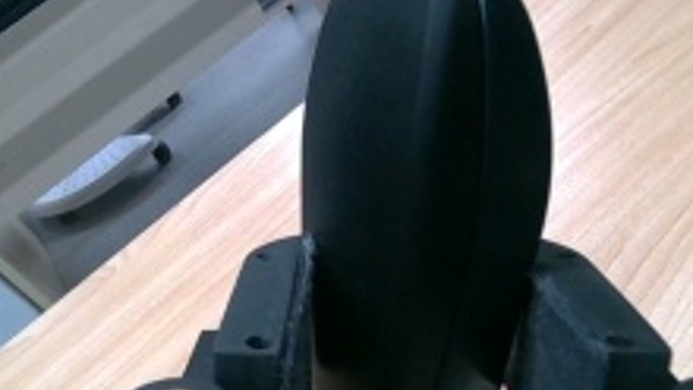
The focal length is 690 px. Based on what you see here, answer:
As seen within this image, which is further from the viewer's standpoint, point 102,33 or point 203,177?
point 203,177

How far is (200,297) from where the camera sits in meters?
0.460

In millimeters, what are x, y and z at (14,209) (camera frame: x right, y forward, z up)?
(-695, 1420, -30)

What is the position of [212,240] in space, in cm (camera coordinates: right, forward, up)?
(-9.9, 50.3, -3.4)

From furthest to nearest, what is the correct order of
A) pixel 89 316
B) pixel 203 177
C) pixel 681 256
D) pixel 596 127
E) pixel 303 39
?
pixel 303 39
pixel 203 177
pixel 89 316
pixel 596 127
pixel 681 256

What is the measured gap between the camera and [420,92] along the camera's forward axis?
0.083 metres

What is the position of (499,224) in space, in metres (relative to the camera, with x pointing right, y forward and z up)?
(0.019, 0.086, -0.004)

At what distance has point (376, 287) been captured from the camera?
0.292ft

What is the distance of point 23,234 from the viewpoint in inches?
71.89

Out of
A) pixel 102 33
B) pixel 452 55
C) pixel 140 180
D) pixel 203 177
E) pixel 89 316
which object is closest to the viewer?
pixel 452 55

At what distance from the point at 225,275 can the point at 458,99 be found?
0.402 meters

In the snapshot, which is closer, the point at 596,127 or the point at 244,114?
the point at 596,127

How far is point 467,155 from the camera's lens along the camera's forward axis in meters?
0.083

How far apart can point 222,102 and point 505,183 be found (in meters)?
2.083

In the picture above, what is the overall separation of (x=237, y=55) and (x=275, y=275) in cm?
229.8

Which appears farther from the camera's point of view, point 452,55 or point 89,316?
point 89,316

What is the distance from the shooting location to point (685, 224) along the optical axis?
0.334m

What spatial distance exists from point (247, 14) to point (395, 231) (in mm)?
1560

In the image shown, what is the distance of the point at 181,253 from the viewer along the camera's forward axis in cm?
50.9

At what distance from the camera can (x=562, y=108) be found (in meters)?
0.441

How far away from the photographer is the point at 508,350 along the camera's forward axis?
0.093m

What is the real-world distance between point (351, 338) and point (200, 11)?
1.517 m

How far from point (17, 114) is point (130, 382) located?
1.108 metres
